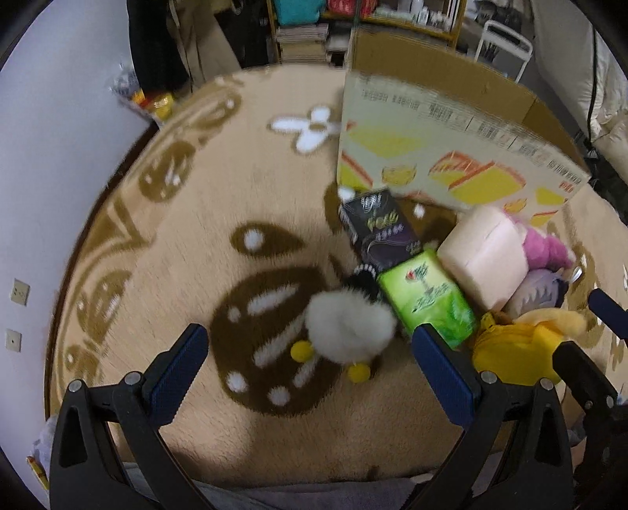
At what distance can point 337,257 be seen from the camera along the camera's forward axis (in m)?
0.192

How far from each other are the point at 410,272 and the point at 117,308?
0.271 m

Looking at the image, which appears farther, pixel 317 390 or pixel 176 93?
pixel 176 93

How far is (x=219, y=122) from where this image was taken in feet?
0.896

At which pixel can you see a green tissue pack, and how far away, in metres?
(425,297), 0.153 metres

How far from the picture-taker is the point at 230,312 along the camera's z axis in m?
0.180

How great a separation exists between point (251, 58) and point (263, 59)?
52 mm

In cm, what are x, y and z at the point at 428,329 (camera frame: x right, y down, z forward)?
(5.4, 3.3, 9.8)

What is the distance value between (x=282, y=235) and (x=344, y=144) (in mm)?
88

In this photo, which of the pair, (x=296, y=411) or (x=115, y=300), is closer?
(x=296, y=411)

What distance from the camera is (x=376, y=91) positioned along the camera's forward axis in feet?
0.379

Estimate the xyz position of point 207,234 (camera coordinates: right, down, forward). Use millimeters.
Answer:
(-93, -19, 205)

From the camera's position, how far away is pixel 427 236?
7.81 inches

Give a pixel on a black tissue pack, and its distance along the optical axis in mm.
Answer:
[378,230], 179 mm

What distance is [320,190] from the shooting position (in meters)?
0.212

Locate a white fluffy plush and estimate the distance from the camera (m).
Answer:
(349,327), 0.139 m

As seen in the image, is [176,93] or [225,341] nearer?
[225,341]

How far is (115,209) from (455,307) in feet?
1.240

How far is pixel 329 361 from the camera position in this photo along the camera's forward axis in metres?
0.169

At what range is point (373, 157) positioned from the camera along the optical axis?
16.9cm
